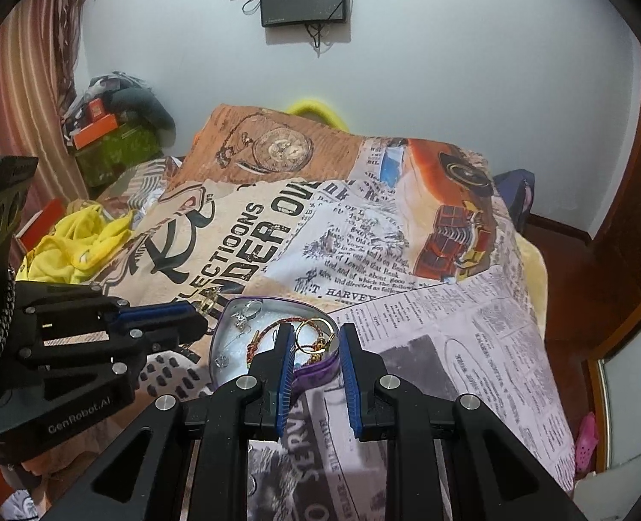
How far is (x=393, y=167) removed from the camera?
570 millimetres

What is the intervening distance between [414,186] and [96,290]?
20.47 inches

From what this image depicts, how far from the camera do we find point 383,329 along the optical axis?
0.219 meters

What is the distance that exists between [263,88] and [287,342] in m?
1.421

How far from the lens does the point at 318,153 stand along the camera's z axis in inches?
20.93

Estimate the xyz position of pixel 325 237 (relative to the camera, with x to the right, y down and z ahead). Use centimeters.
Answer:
(0.5, -2.5, 28.8)

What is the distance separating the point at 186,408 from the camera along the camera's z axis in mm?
65

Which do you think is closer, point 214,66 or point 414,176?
point 414,176

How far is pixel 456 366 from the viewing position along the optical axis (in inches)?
7.31

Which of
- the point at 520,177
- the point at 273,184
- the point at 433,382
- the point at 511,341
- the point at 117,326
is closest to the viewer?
the point at 117,326

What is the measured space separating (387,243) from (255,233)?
153 millimetres

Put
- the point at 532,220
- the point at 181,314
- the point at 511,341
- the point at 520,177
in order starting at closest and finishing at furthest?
the point at 181,314
the point at 511,341
the point at 520,177
the point at 532,220

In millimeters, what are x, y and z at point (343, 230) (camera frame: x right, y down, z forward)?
(26, -34, 299)

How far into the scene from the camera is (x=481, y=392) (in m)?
0.164

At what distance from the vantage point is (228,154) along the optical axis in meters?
0.515

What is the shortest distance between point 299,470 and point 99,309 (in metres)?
0.159

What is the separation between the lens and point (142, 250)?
0.264 m

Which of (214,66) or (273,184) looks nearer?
(273,184)

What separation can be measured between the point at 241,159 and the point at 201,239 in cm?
26.1

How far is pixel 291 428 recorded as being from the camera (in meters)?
0.158

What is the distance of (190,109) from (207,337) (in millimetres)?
1577

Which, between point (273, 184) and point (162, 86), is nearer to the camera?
point (273, 184)

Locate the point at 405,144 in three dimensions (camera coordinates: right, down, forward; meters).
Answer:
(0.234, -0.318, 0.652)
